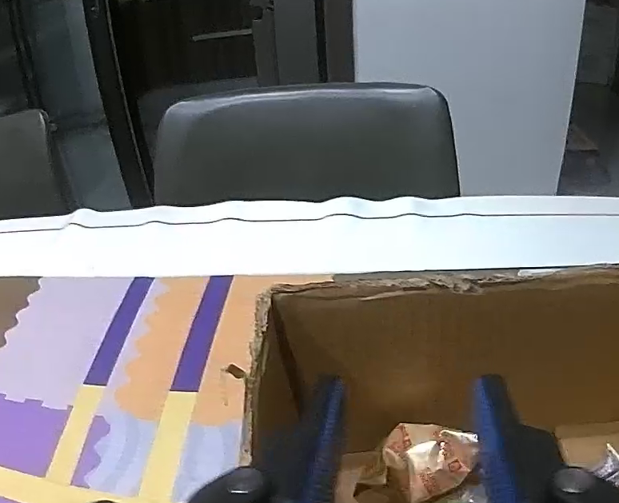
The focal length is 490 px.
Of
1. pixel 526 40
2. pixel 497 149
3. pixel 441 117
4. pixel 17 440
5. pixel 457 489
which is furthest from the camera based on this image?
pixel 497 149

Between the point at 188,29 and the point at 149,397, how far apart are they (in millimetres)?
3160

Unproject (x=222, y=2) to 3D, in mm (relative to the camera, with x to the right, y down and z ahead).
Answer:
(-624, -1590, 2879)

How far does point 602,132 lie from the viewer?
89.34 inches

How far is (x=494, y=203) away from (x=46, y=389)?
0.495m

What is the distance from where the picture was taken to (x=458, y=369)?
23.5 centimetres

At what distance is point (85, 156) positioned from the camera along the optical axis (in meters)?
1.584

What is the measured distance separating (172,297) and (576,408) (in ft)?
1.167

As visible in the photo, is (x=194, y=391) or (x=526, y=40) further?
(x=526, y=40)

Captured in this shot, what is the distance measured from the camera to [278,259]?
19.02 inches

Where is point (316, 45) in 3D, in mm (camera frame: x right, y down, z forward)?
(1, -552, 1245)

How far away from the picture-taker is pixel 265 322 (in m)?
0.196

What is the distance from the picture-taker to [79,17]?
4.203ft

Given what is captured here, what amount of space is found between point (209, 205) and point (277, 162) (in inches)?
3.78

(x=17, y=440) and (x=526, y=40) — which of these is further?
(x=526, y=40)

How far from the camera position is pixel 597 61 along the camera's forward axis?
2770 millimetres

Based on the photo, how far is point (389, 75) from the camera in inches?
46.84

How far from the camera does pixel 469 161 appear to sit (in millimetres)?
1304

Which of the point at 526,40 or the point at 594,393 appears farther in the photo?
the point at 526,40

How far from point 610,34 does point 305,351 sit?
11.351ft

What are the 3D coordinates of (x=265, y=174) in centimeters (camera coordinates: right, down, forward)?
(-5.5, -9.1, 58.6)

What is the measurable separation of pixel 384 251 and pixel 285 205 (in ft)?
0.450

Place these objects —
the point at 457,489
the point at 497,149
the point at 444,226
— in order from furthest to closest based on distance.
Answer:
1. the point at 497,149
2. the point at 444,226
3. the point at 457,489
